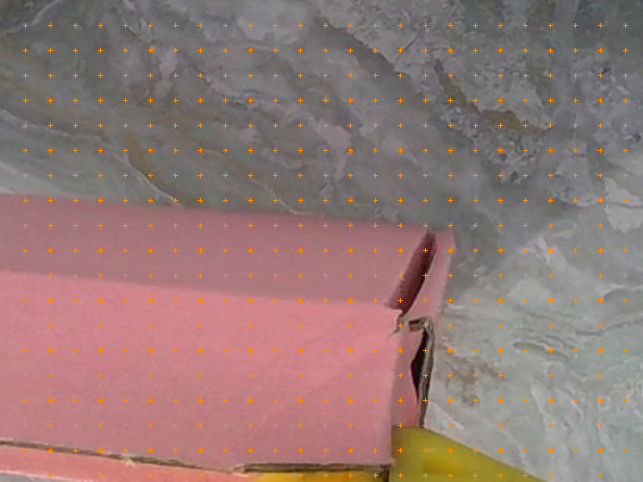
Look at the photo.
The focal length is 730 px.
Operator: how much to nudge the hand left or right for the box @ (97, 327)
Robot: Left: 39 mm
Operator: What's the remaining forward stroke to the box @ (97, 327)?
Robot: Approx. 11 mm
